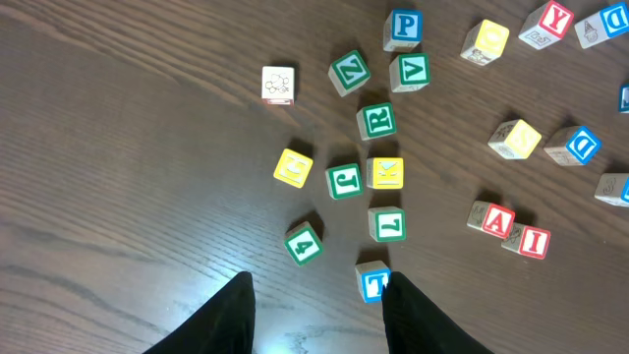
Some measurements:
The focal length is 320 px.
1. With 50 centimetres more along my pointing direction, would I still be short of the yellow block seen at (291, 170)? Yes or no?
No
2. Looking at the gripper, is the red-edged block seen at (498, 219) off to its left or its right? Reply in plain English.
The answer is right.
3. how far is the red-edged block seen at (498, 219) in front of gripper along the direction its pointing
(in cm) Reply in plain English.
Roughly 20.1 centimetres ahead of the tips.
